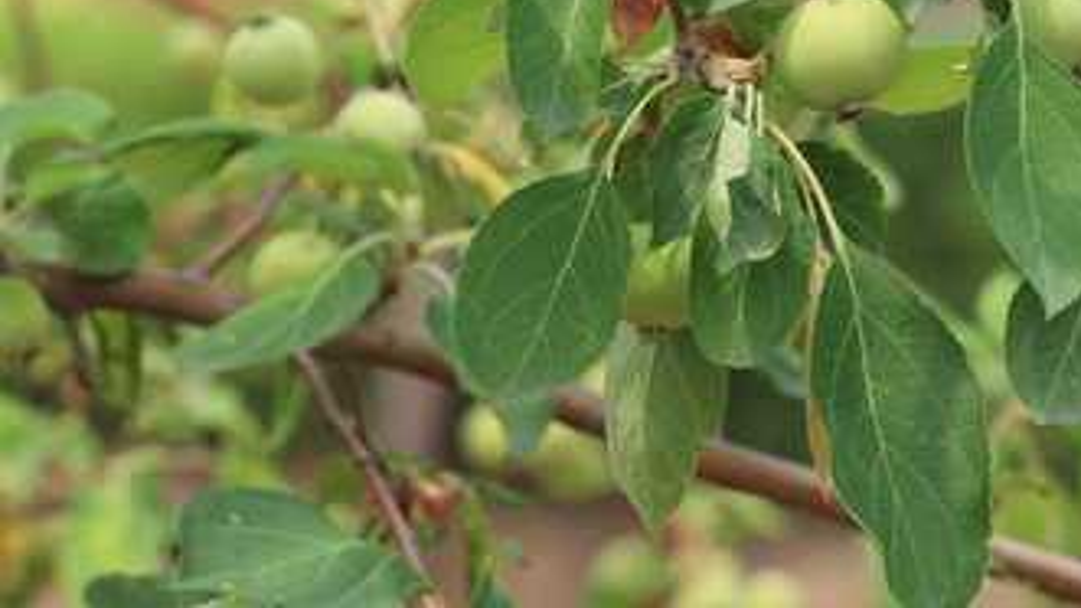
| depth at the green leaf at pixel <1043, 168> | 88 cm |
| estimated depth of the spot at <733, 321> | 91 cm |
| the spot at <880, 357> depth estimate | 92 cm |
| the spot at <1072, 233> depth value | 88 cm |
